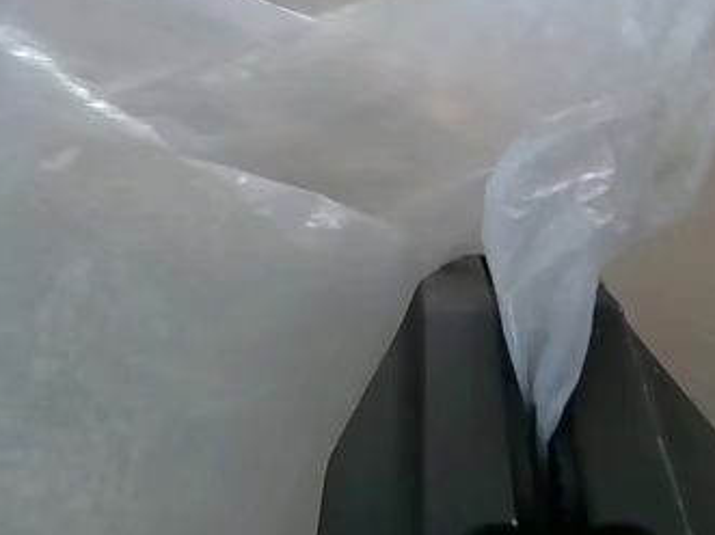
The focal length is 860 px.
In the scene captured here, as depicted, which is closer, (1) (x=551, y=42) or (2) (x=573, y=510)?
(2) (x=573, y=510)

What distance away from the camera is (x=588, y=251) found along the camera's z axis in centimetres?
7.4

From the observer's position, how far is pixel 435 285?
76 mm

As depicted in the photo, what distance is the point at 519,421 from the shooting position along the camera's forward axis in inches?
2.56

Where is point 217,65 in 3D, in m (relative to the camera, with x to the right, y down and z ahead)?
(-0.018, -0.027, 0.114)

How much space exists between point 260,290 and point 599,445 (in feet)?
0.149

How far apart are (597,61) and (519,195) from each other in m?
0.026

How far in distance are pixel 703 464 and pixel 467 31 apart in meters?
0.063

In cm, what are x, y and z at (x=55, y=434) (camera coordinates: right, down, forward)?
(-3.1, 1.7, 9.2)

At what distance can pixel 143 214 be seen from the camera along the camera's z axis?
0.329 feet

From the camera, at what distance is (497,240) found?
0.246 ft

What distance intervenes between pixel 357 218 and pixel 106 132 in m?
0.033

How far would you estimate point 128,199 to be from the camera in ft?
0.332

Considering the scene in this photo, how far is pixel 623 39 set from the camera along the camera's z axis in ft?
0.306

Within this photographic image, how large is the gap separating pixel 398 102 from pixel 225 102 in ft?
0.073

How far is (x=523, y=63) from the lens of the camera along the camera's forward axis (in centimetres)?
10.0

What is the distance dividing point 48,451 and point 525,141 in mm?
58

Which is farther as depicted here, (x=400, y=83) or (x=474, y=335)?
(x=400, y=83)

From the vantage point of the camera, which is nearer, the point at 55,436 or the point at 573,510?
the point at 573,510

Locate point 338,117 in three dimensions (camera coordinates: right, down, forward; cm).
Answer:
(-0.2, -1.9, 10.8)

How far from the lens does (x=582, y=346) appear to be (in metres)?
0.068
